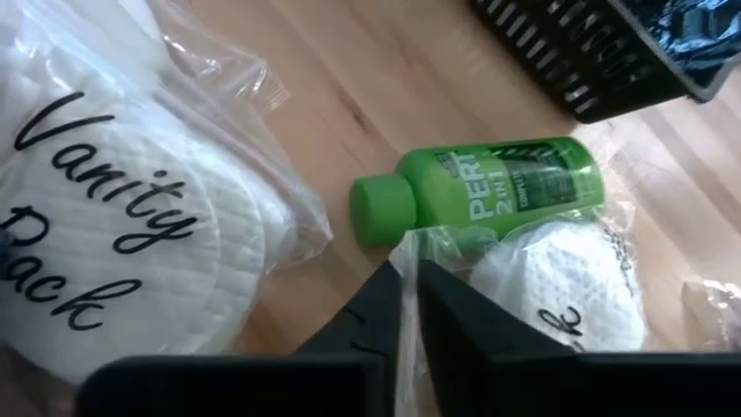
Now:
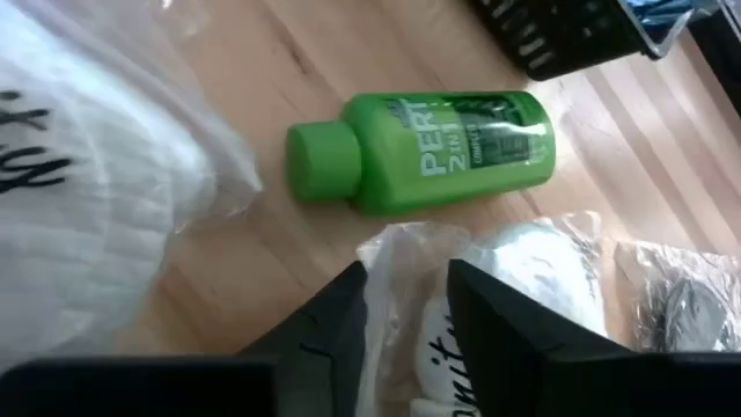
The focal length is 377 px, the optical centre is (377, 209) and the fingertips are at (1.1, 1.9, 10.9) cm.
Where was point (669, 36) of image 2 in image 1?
[716, 80]
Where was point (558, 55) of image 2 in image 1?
[601, 100]
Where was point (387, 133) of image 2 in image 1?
[438, 184]
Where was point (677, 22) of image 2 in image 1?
[724, 66]
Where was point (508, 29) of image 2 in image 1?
[552, 78]
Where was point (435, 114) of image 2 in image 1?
[482, 164]
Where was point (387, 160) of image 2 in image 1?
[438, 207]
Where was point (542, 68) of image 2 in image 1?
[588, 112]
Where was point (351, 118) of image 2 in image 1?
[406, 171]
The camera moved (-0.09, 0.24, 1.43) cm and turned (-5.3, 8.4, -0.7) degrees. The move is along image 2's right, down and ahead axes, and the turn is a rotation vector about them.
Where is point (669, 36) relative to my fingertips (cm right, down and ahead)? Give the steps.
Match in image 1: (716, 80)
Lens distortion: small
With the camera's turn undone = (716, 80) rotated by (5.3, -8.4, 0.7) degrees = (638, 60)
Disparity in x = 638 - 669 = -31 px
Pixels from centre = 638 - 377 = 261 px
Depth = (focal length × move right - pixels from centre × move ahead) / disparity = (377 × (-0.09) - 261 × 1.43) / (-31) = (-33.93 - 373.23) / (-31) = -407.16 / (-31) = 13.1 cm
Right of the camera ≈ 10.3 cm
Down from the camera ≈ -6.1 cm
From the fingertips = (right, down, depth) - fingertips = (10.3, -6.1, 13.1) - (1.1, 1.9, 10.9) = (9.2, -8.0, 2.2) cm
Between the fingers? no
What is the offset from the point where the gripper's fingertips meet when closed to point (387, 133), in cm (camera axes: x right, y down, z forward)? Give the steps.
Match in image 1: (438, 184)
Lens distortion: small
With the camera's turn undone = (438, 184) rotated by (5.3, -8.4, 0.7) degrees = (383, 150)
Disparity in y = 150 - 133 = 17 px
Pixels from centre = 150 - 209 = -59 px
Depth = (focal length × move down - pixels from centre × move ahead) / disparity = (377 × 0.24 - (-59) × 1.43) / 17 = (90.48 - (-84.37)) / 17 = 174.85 / 17 = 10.3 cm
Right of the camera = (x - centre x) × depth / focal length = (387 - 377) × 10.3 / 377 = 0.3 cm
Down from the camera = (y - centre y) × depth / focal length = (133 - 209) × 10.3 / 377 = -2.1 cm
From the fingertips = (right, down, depth) - fingertips = (0.3, -2.1, 10.3) - (1.1, 1.9, 10.9) = (-0.8, -4.0, -0.6) cm
Between the fingers? no
